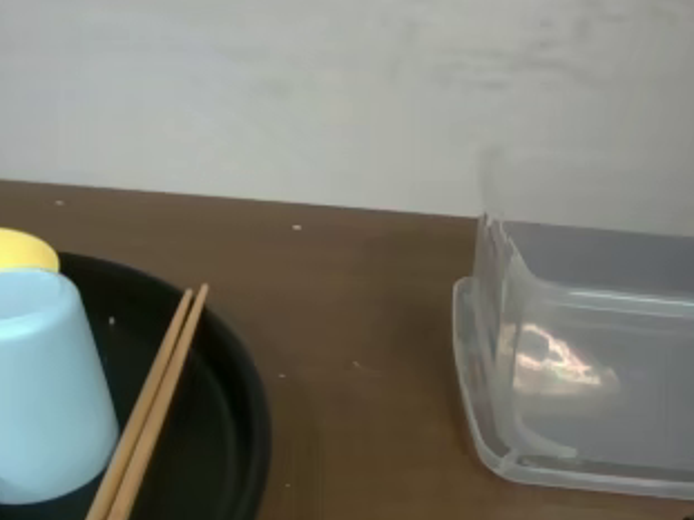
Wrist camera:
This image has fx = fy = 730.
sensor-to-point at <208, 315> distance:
16 inches.
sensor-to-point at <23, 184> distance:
25 inches.
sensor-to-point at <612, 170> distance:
24 inches.
